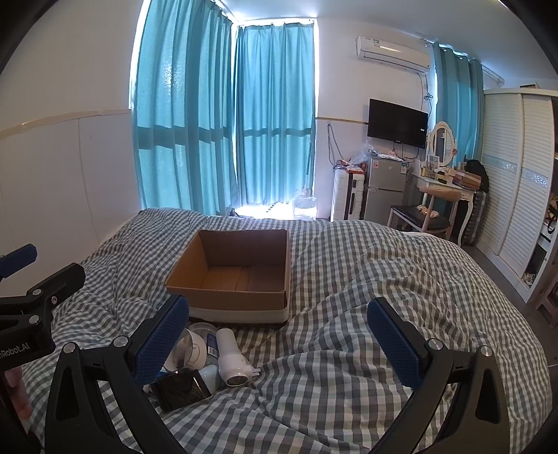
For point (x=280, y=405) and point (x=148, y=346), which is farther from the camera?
point (x=280, y=405)
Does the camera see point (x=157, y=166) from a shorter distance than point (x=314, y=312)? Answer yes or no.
No
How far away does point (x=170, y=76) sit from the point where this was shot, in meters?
1.005
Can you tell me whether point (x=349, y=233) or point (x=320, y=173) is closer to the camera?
point (x=349, y=233)
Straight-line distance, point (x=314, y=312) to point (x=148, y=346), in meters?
0.357
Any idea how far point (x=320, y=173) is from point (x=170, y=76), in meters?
1.847
